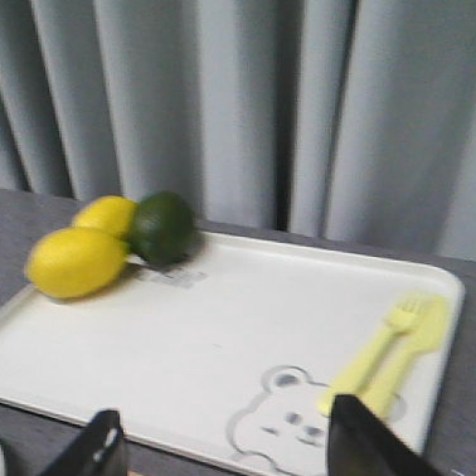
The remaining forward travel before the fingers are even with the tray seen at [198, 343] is 14.4 in.
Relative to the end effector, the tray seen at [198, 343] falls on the left.
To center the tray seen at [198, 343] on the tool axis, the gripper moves 0.9 in to the left and 6.3 in down.
